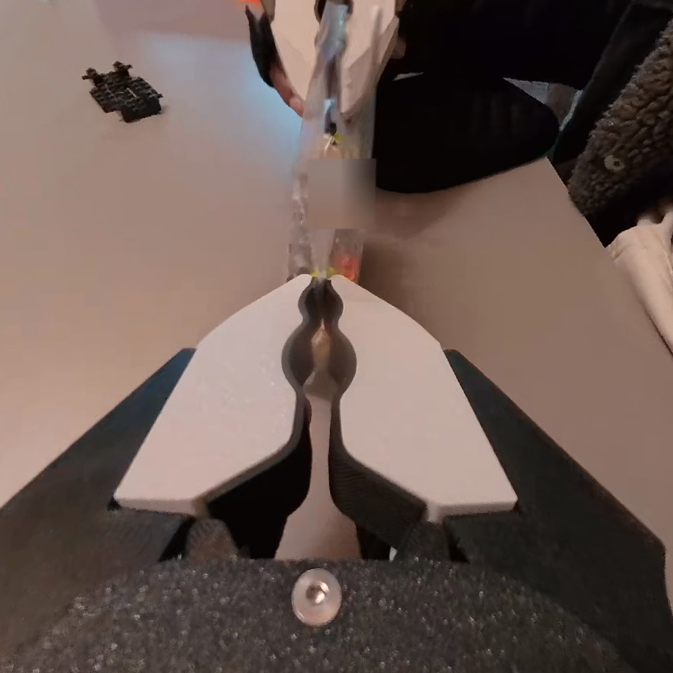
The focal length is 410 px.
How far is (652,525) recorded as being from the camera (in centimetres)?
18.1

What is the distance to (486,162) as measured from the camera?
0.301 meters

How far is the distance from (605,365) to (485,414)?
0.182m

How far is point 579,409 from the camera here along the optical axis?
209mm

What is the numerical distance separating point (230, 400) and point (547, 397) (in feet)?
0.595

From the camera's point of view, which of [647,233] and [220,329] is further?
[647,233]

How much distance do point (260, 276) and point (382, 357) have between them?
0.534ft

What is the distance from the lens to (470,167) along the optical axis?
0.297 m

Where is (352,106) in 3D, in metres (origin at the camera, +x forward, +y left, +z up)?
(0.186, -0.007, 0.108)

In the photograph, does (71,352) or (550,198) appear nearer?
(71,352)

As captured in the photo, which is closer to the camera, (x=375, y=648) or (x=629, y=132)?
(x=375, y=648)

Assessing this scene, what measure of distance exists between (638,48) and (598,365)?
0.200 metres

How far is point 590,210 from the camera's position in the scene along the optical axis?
28.7cm

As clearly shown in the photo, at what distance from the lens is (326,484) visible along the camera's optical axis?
18.1 cm

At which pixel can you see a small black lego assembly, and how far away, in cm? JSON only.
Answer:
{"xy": [123, 92], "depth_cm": 33.7}

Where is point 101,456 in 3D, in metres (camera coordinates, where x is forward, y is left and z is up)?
(0.069, 0.039, -0.020)

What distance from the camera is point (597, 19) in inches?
12.34

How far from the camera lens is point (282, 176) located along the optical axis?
0.969 ft
